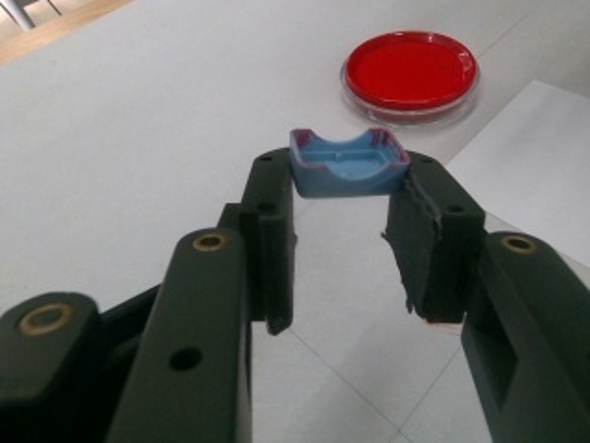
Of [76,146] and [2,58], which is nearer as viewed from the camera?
[76,146]

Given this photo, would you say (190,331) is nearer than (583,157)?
Yes

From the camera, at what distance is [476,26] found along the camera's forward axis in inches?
10.77

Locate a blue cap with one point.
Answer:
(349, 165)

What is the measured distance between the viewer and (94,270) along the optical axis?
0.631 ft

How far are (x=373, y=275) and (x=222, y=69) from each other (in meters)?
0.193

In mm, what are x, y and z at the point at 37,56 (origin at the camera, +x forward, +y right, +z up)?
(333, -208, 134)

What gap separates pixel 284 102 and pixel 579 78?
0.177m

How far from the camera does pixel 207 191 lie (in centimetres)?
21.4

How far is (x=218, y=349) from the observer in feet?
0.182

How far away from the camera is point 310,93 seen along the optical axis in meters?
0.253

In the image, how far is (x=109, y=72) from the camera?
0.301m

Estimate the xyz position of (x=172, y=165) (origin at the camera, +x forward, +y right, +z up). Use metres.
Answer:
(0.230, -0.069, 0.032)

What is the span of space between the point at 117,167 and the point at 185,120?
0.050 metres

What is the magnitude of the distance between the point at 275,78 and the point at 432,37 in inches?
4.06

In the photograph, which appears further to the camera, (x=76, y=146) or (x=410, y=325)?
(x=76, y=146)

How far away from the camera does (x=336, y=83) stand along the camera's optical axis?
25.6 cm

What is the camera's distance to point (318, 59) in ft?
0.902
